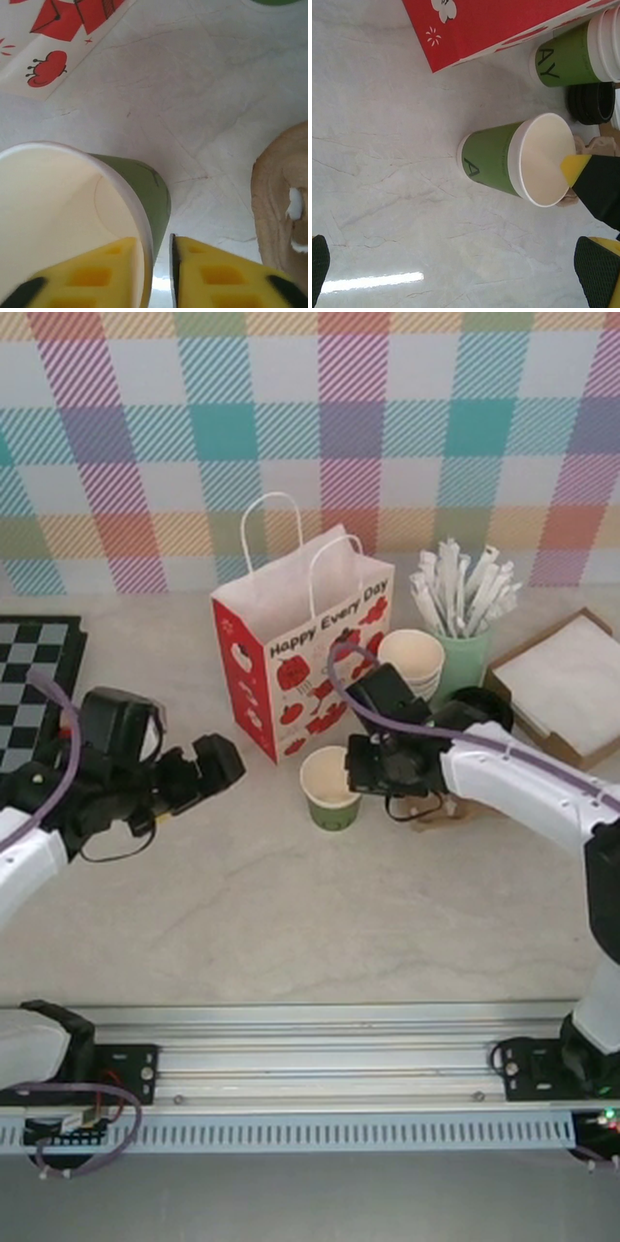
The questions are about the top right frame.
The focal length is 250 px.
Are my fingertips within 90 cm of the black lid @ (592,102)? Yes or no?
Yes

